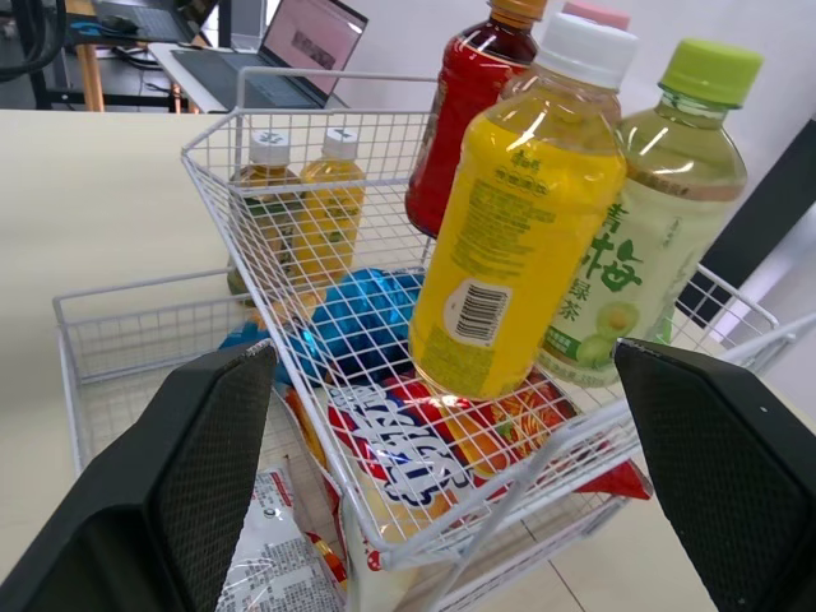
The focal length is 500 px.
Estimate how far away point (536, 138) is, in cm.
16.5
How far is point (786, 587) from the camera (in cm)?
6.2
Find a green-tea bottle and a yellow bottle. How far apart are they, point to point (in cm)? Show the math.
Green-tea bottle: pixel (686, 175), depth ≈ 18.3 cm
Yellow bottle: pixel (542, 168), depth ≈ 16.2 cm
Difference across the image ≈ 5.9 cm
Depth difference = 18.3 - 16.2 = 2.1 cm
Total distance = sqrt(difference across the image^2 + depth difference^2) = sqrt(5.9^2 + 2.1^2) = 6.3 cm
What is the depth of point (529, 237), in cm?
17.2
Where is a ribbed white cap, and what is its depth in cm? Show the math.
Position in the image: (341, 139)
Edge pixels: (324, 142), (357, 144)
Apparent span = sqrt((357 - 324)^2 + (144 - 142)^2) = 33 px
Actual span ≈ 2.6 cm
Depth = focal length * actual span / apparent span = 500 * 2.6 / 33 = 39.4 cm
